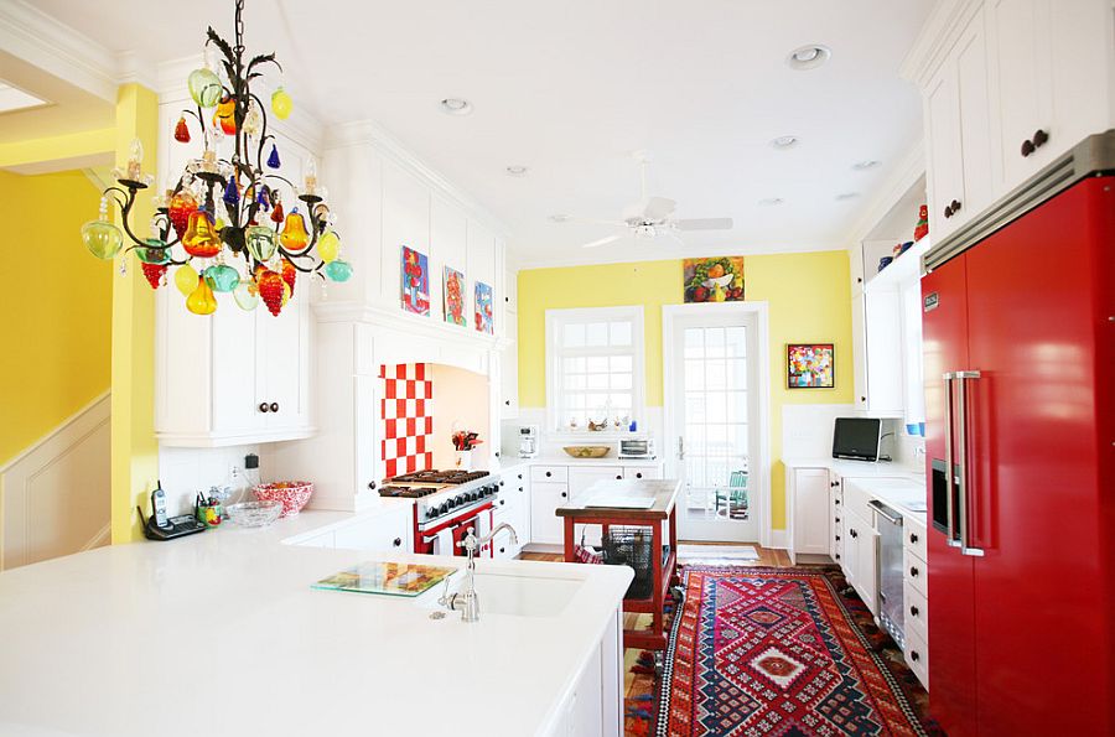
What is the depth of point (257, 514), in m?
2.824
